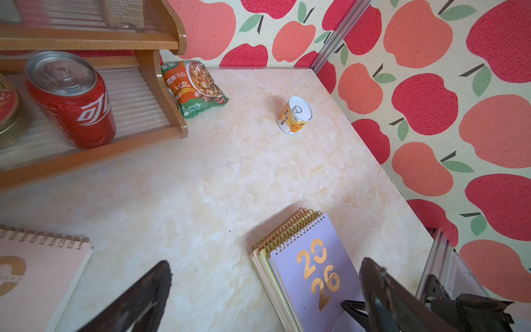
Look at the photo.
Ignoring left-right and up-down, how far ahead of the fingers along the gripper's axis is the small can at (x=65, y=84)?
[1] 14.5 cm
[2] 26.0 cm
[1]

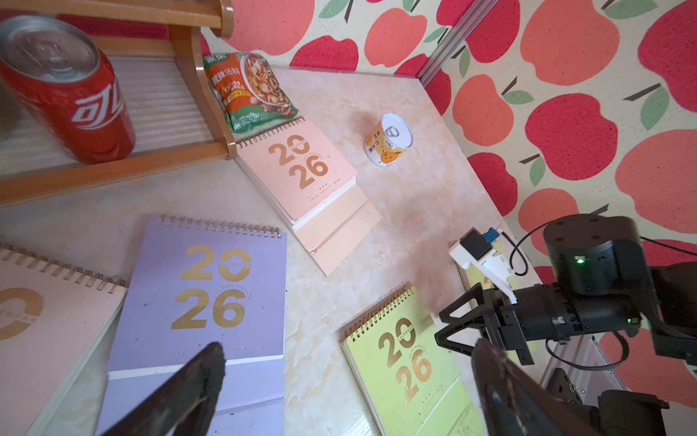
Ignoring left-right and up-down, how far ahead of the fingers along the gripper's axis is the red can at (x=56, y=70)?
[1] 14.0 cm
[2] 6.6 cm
[1]

